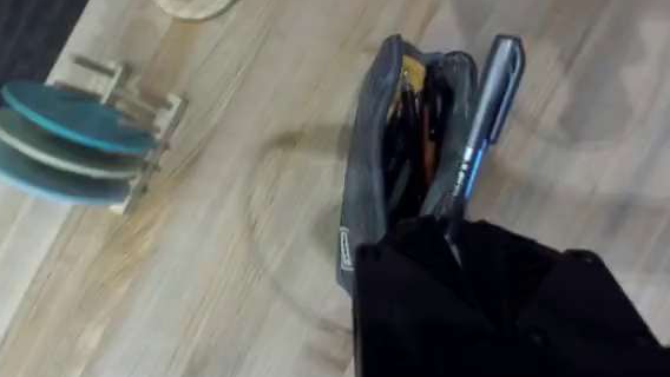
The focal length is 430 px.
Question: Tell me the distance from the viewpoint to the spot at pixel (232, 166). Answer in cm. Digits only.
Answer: 42.9

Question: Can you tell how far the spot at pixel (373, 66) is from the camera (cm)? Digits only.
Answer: 35.7

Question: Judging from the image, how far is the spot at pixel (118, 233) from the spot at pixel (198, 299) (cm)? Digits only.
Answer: 10.5

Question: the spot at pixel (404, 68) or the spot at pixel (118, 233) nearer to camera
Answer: spot at pixel (404, 68)

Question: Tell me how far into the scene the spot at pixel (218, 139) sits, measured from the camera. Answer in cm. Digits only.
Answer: 43.0

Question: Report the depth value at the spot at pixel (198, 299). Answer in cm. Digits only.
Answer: 42.9

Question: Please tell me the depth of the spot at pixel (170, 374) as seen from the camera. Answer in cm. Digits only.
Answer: 43.0

